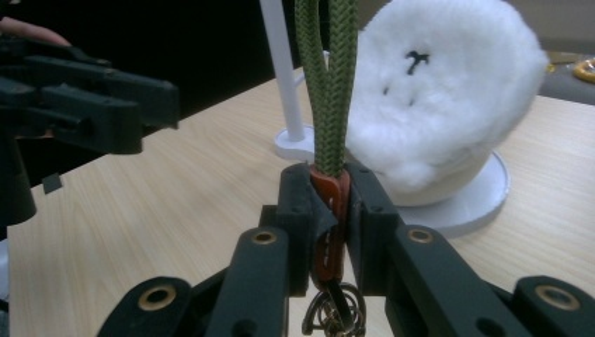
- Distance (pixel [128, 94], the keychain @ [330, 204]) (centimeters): 13.7
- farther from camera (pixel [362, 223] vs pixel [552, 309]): pixel [362, 223]
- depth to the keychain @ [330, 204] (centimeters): 8.3
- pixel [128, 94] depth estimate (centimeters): 16.3
